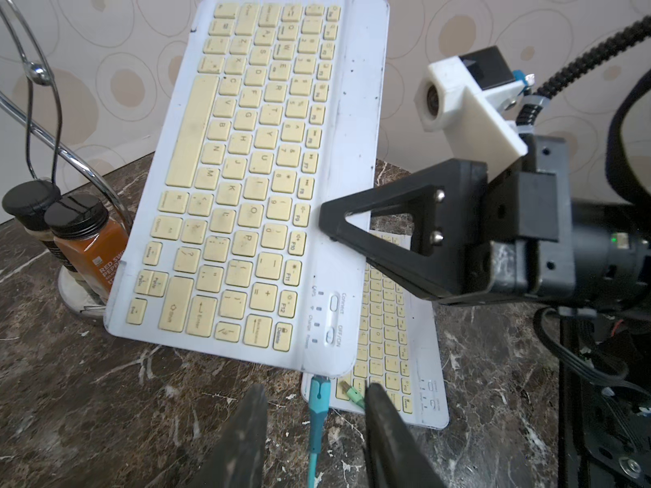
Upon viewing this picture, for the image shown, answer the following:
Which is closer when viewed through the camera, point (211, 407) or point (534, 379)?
point (211, 407)

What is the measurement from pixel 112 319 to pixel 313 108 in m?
0.172

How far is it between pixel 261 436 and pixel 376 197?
117 mm

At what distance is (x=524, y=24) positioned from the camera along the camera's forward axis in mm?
429

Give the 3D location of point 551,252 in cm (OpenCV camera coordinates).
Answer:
(8.6, 0.3, 10.8)

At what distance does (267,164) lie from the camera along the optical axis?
17.1 cm

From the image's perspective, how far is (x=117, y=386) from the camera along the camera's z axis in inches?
10.21

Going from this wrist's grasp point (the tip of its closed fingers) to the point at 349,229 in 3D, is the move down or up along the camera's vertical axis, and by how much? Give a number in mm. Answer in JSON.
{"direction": "up", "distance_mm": 58}

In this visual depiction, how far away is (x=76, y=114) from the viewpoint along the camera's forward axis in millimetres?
426

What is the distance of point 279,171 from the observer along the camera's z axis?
0.169 meters

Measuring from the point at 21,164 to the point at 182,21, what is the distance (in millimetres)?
357

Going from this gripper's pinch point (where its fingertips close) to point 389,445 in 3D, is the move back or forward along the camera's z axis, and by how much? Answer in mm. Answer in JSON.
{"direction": "back", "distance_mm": 26}

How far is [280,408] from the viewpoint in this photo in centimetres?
26.5

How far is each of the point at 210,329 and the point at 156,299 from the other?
3.8 centimetres

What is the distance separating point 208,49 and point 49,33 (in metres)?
0.378

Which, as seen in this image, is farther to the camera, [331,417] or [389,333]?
[389,333]

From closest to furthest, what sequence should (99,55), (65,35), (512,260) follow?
(512,260) < (65,35) < (99,55)

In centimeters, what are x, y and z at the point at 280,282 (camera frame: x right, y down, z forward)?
(-2.6, 2.1, 15.4)

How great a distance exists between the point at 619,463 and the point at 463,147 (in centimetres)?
32.1

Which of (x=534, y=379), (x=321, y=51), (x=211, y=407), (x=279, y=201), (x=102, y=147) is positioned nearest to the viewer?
(x=279, y=201)

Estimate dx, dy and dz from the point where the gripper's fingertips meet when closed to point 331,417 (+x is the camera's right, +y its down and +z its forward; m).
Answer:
(0.010, 0.107, 0.172)

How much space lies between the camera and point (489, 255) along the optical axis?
0.117 meters

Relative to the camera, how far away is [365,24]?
199mm

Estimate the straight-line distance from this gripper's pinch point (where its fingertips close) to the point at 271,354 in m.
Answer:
0.057

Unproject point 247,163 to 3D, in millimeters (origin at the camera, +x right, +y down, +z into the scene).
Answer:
(-50, -48, 172)

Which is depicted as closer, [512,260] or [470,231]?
[512,260]

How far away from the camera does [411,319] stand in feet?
1.119
